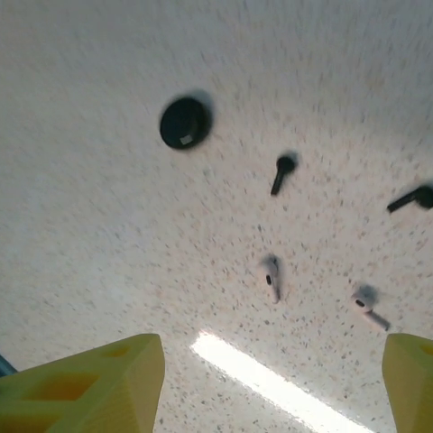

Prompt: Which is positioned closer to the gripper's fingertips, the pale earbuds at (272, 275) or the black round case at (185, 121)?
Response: the pale earbuds

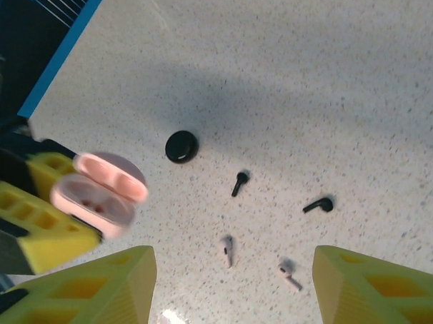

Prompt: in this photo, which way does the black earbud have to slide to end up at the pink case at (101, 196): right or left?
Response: left

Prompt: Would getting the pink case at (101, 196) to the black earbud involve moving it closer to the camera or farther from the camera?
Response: farther

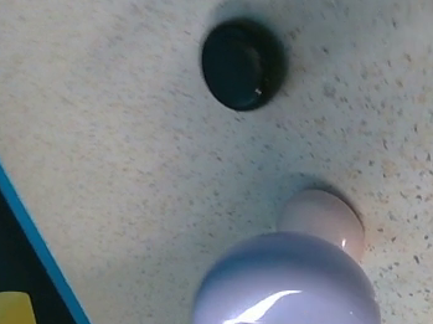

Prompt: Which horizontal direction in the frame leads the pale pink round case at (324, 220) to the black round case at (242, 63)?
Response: left

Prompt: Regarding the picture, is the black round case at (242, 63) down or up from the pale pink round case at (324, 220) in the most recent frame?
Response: up

